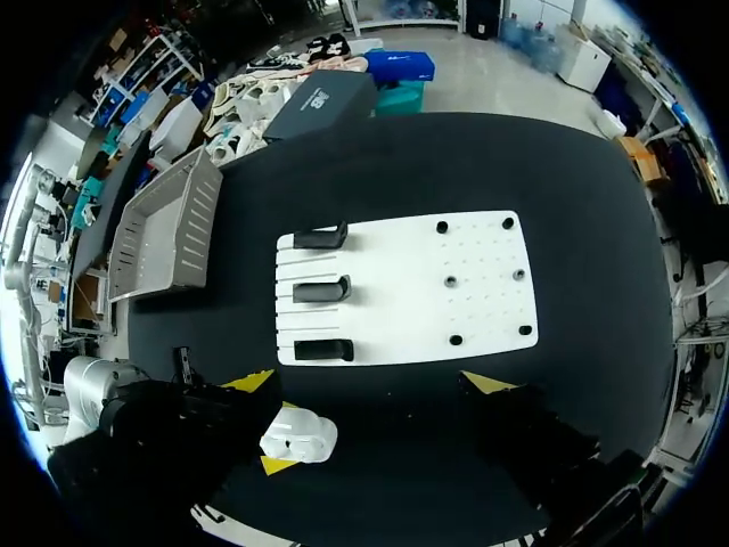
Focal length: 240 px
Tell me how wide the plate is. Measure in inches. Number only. 6.3
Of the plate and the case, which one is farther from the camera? plate
